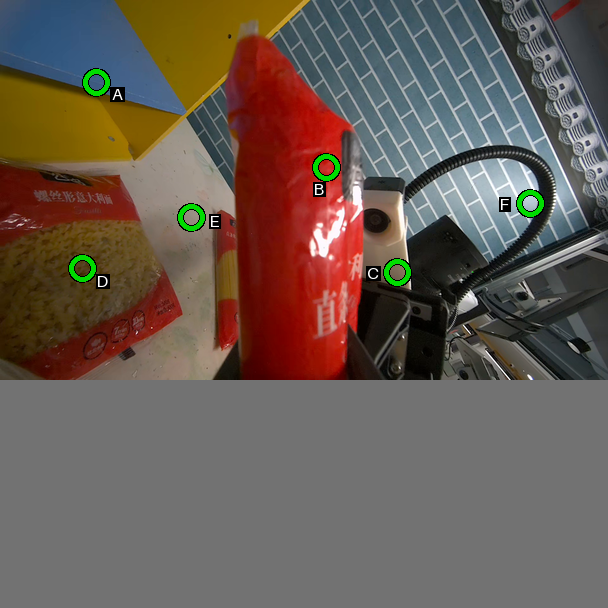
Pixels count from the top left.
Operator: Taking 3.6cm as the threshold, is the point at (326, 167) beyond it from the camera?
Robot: yes
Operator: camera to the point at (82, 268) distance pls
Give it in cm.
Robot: 22.1
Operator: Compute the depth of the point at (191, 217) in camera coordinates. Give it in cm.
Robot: 46.5
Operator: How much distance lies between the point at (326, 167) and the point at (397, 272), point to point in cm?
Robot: 11.1
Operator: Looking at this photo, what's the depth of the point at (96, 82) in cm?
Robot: 22.8
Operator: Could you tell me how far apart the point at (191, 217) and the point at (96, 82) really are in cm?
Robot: 27.9
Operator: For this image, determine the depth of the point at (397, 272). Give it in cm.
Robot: 14.3
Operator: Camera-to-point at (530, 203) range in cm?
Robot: 60.8
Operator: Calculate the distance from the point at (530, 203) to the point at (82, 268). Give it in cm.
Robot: 97.6
